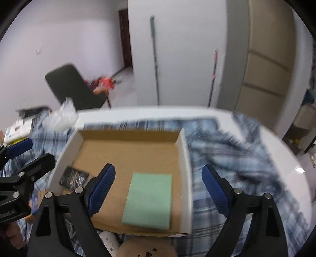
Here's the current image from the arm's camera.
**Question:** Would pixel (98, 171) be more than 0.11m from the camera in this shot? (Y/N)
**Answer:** Y

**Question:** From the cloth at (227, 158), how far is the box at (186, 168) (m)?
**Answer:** approx. 0.091m

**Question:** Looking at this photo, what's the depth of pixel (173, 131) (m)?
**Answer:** approx. 0.234m

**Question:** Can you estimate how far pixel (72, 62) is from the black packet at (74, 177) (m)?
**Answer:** approx. 2.297m

